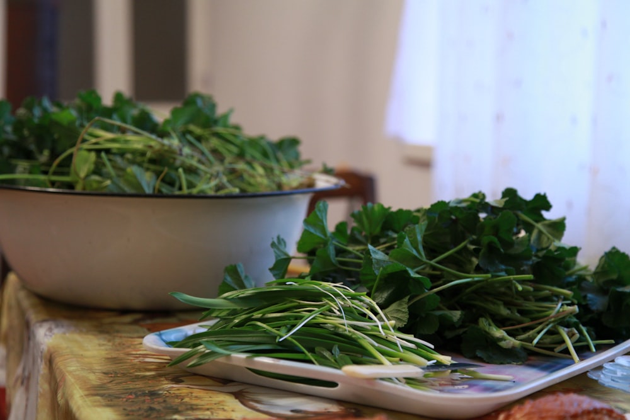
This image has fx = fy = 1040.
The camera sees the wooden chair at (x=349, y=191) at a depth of 2.069 metres.
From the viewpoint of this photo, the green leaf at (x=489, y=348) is 0.865 metres away.
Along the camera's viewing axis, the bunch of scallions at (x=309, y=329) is 0.798 metres out.
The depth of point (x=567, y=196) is 1.655 metres.
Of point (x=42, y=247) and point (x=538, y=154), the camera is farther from point (x=538, y=154).
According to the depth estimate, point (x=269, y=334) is 0.801 metres from the camera.
